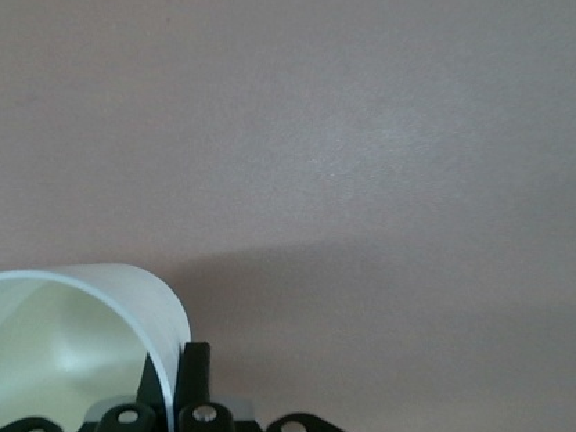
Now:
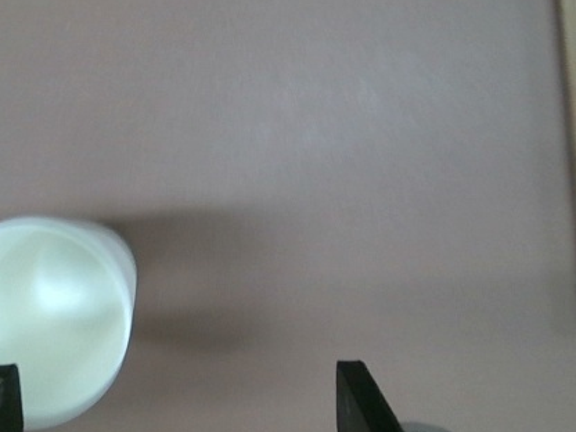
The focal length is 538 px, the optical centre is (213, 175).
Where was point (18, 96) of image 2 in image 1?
[63, 102]
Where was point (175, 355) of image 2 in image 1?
[245, 385]
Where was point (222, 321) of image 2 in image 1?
[297, 344]
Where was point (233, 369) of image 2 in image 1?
[313, 399]
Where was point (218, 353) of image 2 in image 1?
[294, 381]
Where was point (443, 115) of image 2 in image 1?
[531, 100]
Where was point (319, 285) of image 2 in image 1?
[406, 297]
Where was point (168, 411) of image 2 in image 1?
out of view
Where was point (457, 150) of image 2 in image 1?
[551, 137]
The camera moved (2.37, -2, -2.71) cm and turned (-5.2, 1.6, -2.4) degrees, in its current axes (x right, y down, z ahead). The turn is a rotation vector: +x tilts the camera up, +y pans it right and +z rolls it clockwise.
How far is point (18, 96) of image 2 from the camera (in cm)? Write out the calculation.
Match in image 1: (63, 102)
Lens distortion: small
Without the rotation = (63, 102) rotated by (5.2, -1.6, 2.4) degrees = (48, 44)
Disparity in y = 44 - 96 = -52 px
Pixels from centre = 44 - 175 = -131 px
Depth = (focal length * move down - pixels from centre * move ahead) / disparity = (538 * (-2) - (-131) * (-2.71)) / (-52) = (-1076 - 355.01) / (-52) = -1431.01 / (-52) = 27.5 cm
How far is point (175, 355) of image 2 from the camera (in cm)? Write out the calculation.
Match in image 1: (245, 385)
Lens distortion: small
Without the rotation = (245, 385) rotated by (5.2, -1.6, 2.4) degrees = (222, 331)
Disparity in x = 222 - 175 = 47 px
Pixels from centre = 222 - 213 = 9 px
Depth = (focal length * move right - pixels from centre * move ahead) / disparity = (538 * 2.37 - 9 * (-2.71)) / 47 = (1275.06 - (-24.39)) / 47 = 1299.45 / 47 = 27.6 cm
